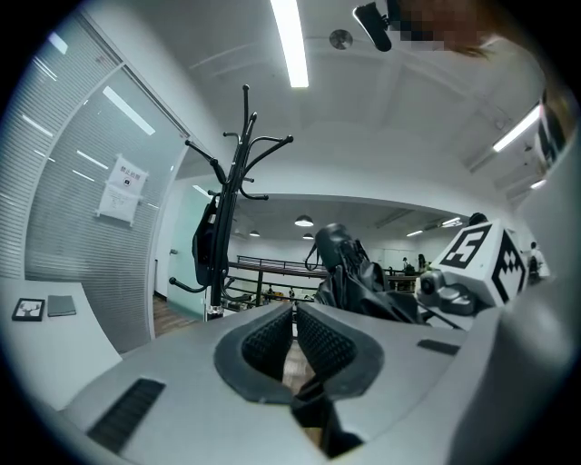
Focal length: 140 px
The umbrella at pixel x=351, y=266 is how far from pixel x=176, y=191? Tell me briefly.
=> The estimated distance from the umbrella at pixel x=351, y=266 to pixel x=176, y=191 is 2.96 m.
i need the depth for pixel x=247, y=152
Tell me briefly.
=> In camera coordinates, pixel x=247, y=152 has a depth of 0.44 m.
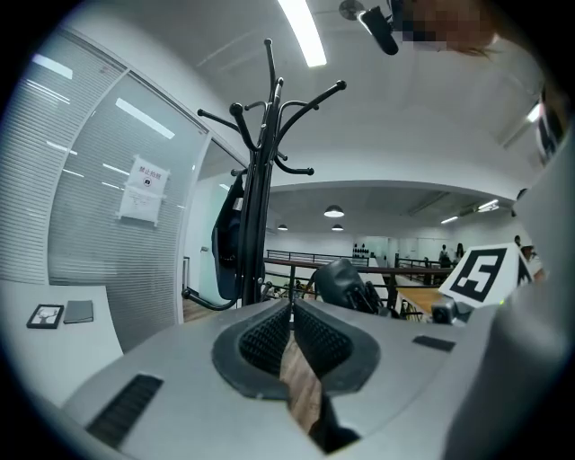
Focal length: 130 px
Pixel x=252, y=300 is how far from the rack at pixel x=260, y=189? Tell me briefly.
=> The estimated distance from pixel x=252, y=300 to the rack at pixel x=260, y=189 is 0.22 m.
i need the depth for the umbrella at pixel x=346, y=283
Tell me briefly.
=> In camera coordinates, the umbrella at pixel x=346, y=283 has a depth of 0.11 m.
